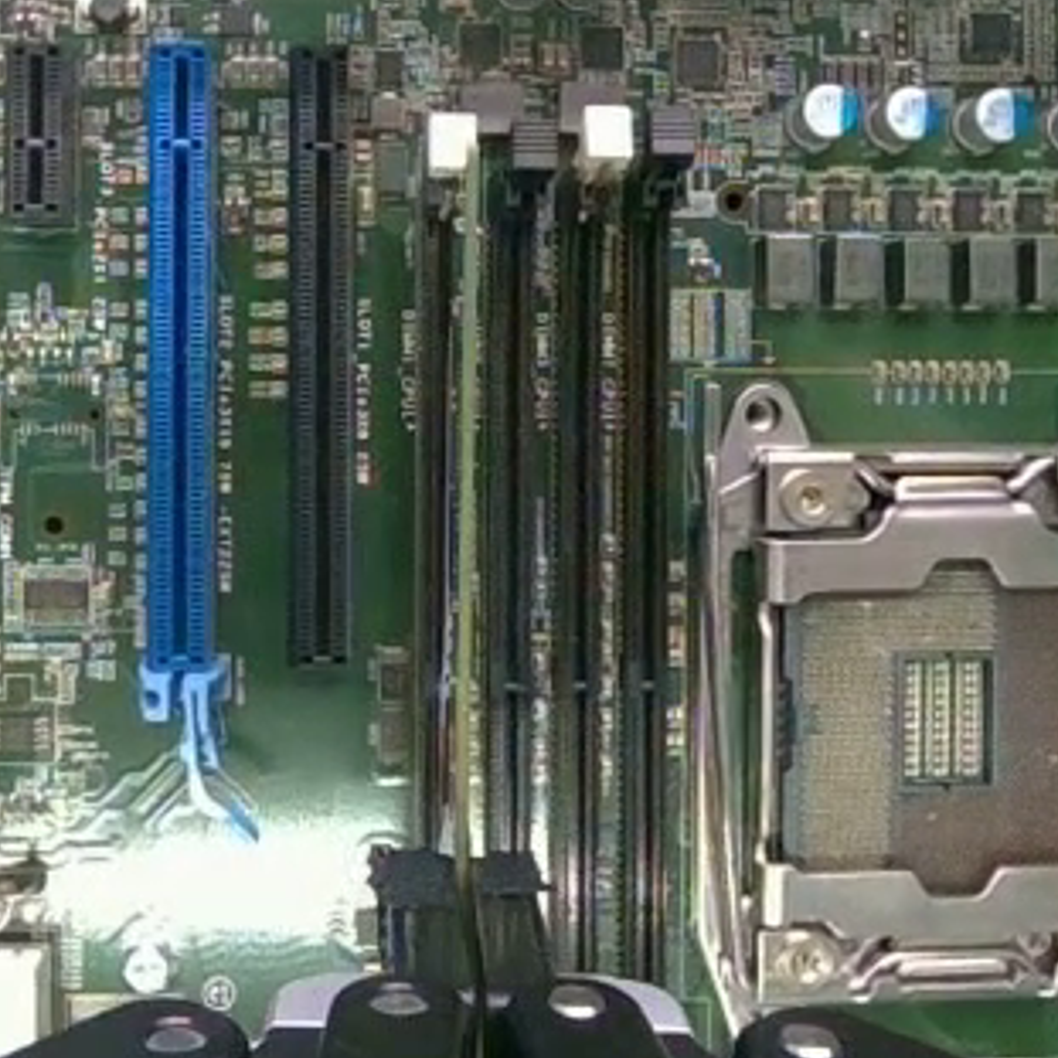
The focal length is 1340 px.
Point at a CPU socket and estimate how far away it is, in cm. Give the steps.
Location: (944, 719)
Edges: (955, 995), (965, 448)
Apparent size = √((965 - 955)² + (995 - 448)²) = 547 px
True size ≈ 8.4 cm
Depth = focal length × true size / apparent size = 1340 × 8.4 / 547 = 20.6 cm
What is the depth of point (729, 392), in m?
0.205
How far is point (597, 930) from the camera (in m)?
0.203
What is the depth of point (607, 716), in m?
0.203
